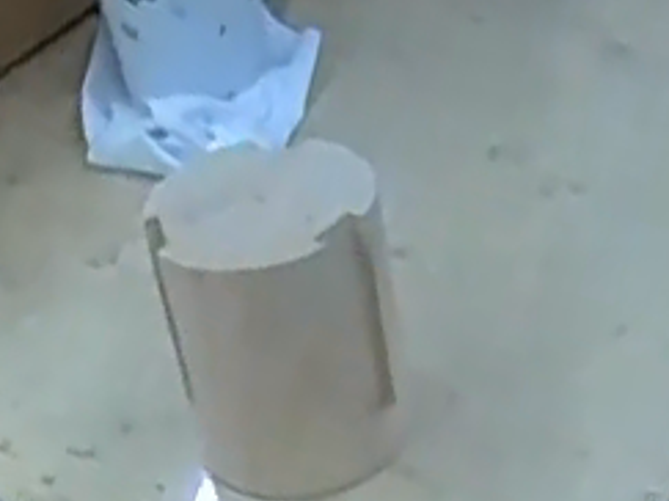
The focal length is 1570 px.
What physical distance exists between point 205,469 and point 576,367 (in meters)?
0.14

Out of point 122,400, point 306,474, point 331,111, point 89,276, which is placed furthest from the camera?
point 331,111

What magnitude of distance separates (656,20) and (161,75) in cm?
23.9

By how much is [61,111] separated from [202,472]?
295mm

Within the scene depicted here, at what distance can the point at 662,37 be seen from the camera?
0.75 meters

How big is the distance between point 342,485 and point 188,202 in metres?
0.11

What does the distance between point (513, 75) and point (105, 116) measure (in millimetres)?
195

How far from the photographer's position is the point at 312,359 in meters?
0.52

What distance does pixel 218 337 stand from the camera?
20.22 inches

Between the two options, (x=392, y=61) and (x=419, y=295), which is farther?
(x=392, y=61)

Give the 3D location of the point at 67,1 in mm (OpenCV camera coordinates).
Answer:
(-140, -130, 853)

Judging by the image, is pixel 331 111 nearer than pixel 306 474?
No

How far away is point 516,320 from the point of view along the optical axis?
1.995 feet

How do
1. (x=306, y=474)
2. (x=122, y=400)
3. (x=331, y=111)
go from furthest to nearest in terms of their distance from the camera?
(x=331, y=111) → (x=122, y=400) → (x=306, y=474)

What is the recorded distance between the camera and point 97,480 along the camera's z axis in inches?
22.68

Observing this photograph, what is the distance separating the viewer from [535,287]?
0.63 m

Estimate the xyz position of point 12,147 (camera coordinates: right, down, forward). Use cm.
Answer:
(-15.6, -5.0, 78.5)

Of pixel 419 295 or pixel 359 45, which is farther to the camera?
pixel 359 45

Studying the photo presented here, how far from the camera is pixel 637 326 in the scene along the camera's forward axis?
1.960 feet

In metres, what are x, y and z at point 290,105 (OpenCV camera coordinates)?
(-0.021, -0.069, 0.769)

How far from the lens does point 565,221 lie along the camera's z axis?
0.67 meters

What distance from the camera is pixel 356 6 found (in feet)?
2.68

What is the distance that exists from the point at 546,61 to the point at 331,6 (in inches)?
4.79
